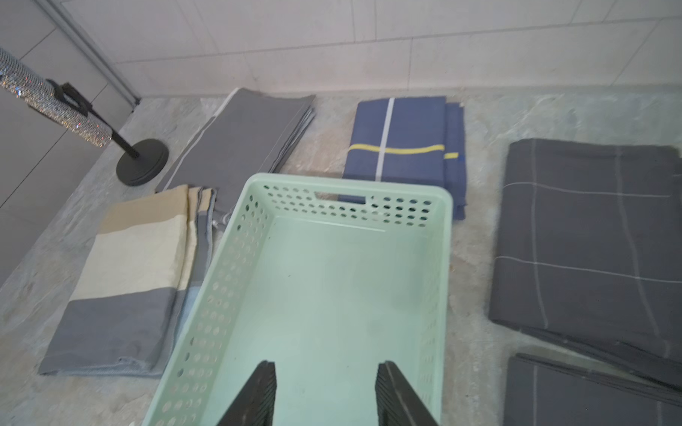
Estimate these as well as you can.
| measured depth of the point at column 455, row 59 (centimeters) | 44 |
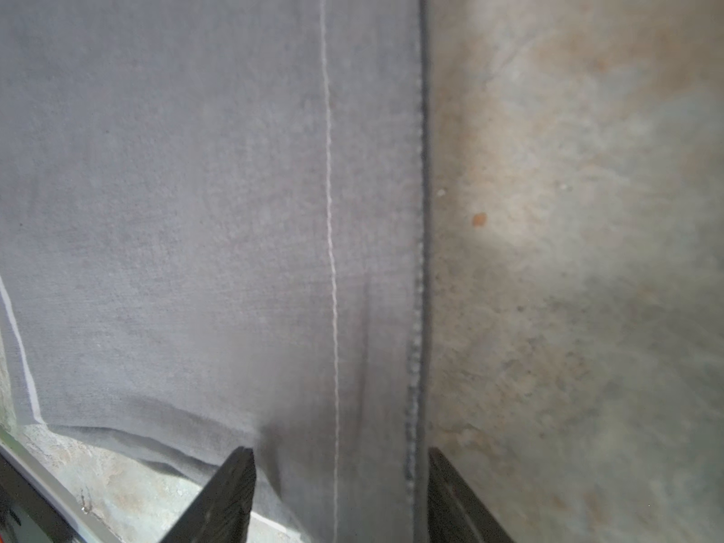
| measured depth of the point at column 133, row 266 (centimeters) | 10 |
